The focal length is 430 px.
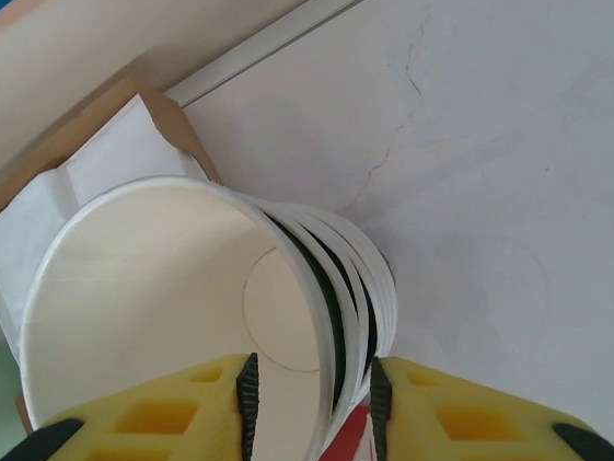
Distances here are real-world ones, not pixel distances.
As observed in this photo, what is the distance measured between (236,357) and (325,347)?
0.063 feet

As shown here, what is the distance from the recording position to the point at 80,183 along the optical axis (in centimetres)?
32.7

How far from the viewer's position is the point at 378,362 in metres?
0.088

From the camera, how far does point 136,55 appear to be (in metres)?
0.320

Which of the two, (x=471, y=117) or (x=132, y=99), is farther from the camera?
(x=132, y=99)

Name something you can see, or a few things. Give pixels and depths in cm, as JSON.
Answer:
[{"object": "table", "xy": [530, 177], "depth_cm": 26.9}]

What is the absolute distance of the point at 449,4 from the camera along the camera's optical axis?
0.289 m

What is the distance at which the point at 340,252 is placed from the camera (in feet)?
0.488

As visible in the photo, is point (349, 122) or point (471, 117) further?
point (349, 122)

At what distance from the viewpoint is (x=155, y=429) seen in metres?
0.073

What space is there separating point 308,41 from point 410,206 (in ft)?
0.476

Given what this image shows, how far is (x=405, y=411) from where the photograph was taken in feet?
0.221

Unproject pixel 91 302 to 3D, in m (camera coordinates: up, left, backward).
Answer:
(-0.022, 0.065, -0.129)

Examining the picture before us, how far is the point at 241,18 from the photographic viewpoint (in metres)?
0.328

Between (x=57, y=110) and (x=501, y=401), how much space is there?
37.8 centimetres

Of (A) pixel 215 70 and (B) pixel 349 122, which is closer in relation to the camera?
(B) pixel 349 122

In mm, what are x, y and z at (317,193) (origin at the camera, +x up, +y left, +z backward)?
(27, -8, -312)

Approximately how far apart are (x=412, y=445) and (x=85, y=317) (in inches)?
4.11
